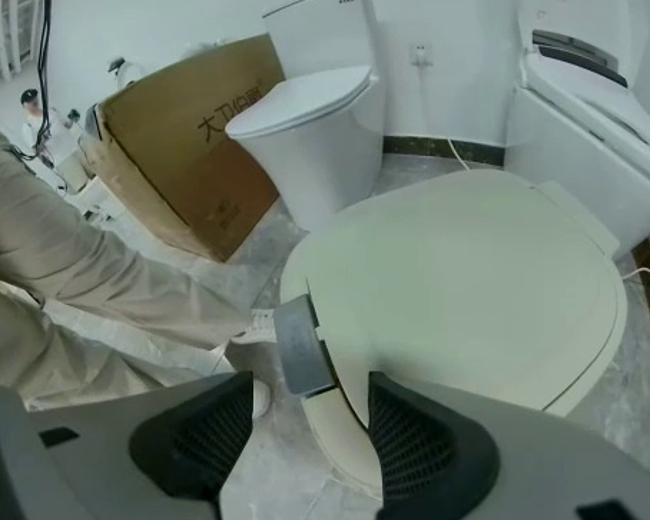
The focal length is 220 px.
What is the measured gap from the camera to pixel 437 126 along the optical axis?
29.99 inches

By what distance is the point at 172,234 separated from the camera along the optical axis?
27.31 inches

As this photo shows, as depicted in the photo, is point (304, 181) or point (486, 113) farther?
point (486, 113)

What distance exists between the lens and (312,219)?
2.273 feet

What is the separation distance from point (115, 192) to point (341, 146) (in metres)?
0.814

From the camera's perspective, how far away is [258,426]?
1.396 ft

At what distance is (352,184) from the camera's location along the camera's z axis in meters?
0.638

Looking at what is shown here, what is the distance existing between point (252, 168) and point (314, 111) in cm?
44.2

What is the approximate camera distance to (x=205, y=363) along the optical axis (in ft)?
1.761

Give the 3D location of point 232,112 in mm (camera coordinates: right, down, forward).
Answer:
(-301, -499, 607)

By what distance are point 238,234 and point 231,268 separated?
5.25 inches

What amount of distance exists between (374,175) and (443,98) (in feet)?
1.366

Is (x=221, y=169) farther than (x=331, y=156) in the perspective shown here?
Yes

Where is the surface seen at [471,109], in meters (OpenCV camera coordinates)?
(0.566, -0.574, 0.650)

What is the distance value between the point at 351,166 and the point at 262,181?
388 millimetres

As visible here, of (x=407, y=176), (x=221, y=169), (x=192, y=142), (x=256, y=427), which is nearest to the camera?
(x=256, y=427)

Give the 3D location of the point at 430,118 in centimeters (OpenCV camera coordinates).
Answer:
(43.1, -57.3, 74.8)

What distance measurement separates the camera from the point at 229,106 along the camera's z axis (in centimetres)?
59.2

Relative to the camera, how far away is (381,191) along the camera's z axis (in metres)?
0.801

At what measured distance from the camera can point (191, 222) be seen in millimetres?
584

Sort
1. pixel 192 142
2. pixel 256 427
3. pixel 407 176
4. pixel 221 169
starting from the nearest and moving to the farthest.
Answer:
pixel 256 427 < pixel 192 142 < pixel 221 169 < pixel 407 176

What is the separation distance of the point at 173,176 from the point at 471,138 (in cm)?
107.8

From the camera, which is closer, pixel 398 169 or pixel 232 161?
pixel 232 161
